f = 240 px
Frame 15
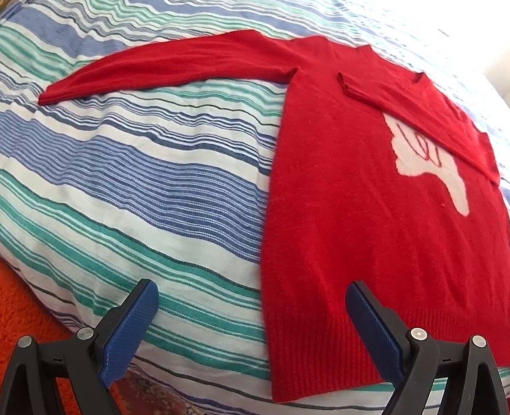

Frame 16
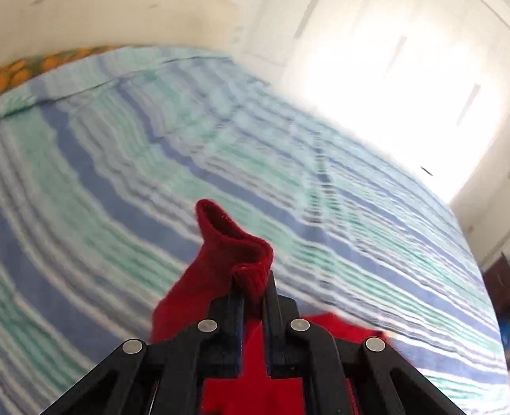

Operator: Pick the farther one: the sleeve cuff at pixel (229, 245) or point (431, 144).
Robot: Point (431, 144)
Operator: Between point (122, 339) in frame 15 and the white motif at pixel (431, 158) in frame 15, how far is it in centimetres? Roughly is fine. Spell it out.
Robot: Thirty centimetres
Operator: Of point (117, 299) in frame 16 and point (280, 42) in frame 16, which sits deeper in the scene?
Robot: Point (280, 42) in frame 16
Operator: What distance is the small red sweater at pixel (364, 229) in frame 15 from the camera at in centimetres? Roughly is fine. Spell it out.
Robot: Fifteen centimetres
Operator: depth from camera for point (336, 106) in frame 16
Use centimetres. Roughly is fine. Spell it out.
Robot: One hundred eighty-three centimetres
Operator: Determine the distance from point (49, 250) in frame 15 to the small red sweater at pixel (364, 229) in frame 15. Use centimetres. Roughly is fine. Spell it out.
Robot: Twenty centimetres
